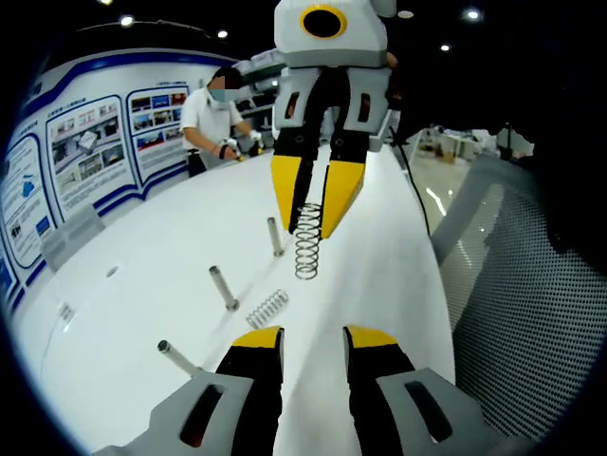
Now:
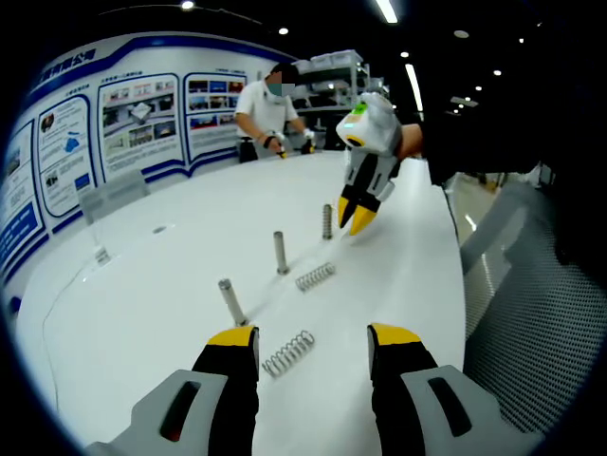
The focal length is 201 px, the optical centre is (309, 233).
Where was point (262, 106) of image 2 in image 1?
[206, 115]
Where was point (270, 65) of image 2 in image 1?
[212, 70]
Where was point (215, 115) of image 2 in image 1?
[161, 131]
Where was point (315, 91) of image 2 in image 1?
[258, 90]
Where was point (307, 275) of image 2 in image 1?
[259, 308]
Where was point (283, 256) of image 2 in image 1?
[227, 292]
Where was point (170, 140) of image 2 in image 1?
[119, 165]
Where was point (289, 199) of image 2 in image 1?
[236, 213]
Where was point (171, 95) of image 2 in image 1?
[115, 118]
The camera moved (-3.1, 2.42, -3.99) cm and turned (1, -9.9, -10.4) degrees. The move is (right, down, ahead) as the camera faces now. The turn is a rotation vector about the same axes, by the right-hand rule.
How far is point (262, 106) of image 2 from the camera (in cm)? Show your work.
Match in image 1: (206, 115)
Lens distortion: too large to triangulate
Depth ≈ 116.4 cm
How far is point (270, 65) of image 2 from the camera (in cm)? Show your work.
Match in image 1: (212, 70)
Lens distortion: too large to triangulate
Depth ≈ 222.9 cm
